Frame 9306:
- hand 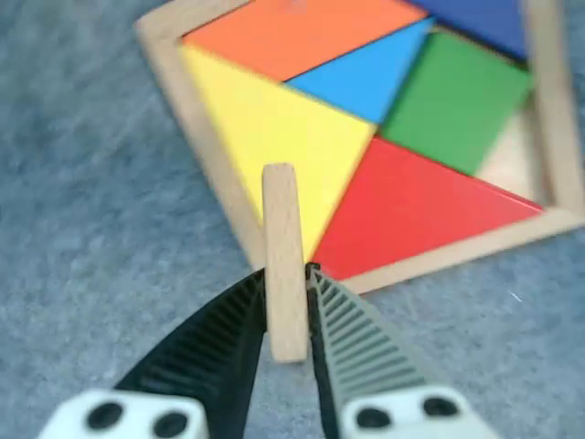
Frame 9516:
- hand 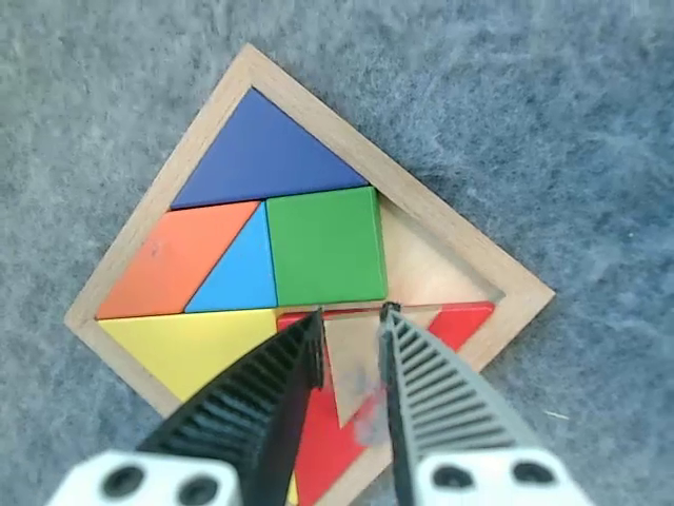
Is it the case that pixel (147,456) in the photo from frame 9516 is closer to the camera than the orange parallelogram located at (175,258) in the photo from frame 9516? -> yes
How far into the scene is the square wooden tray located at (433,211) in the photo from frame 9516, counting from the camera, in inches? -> Maybe 5.6 inches.
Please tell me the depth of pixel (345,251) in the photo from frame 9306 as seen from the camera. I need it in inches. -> Somewhere near 6.1 inches.
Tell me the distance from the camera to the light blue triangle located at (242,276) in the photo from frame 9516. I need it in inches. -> Estimated at 6.2 inches.
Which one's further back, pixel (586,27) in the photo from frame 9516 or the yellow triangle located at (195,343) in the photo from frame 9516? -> The yellow triangle located at (195,343) in the photo from frame 9516 is deeper.
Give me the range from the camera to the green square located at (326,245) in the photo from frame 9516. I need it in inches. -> The camera is 5.8 inches from the green square located at (326,245) in the photo from frame 9516.
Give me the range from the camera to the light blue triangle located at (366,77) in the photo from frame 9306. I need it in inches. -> Around 5.1 inches.
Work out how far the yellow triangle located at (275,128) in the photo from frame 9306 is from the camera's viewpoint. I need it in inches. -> Looks like 5.5 inches.
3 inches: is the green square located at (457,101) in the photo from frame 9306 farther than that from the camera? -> yes
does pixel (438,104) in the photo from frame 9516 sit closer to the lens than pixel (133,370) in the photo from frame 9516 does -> yes
